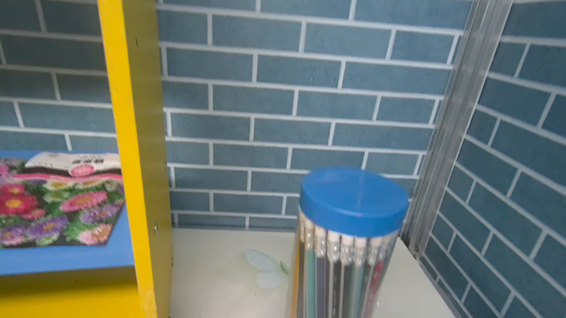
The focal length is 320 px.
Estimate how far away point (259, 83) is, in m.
0.468
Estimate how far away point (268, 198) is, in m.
0.556
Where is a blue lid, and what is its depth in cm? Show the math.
Position in the image: (354, 200)
Endpoints: (300, 192), (406, 211)
Size in pixels = sqrt((406 - 300)^2 + (211 - 192)^2) = 108 px
Real size ≈ 6.3 cm
Depth = focal length * real size / size in pixels = 320 * 6.3 / 108 = 18.7 cm
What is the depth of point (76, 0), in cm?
41.3
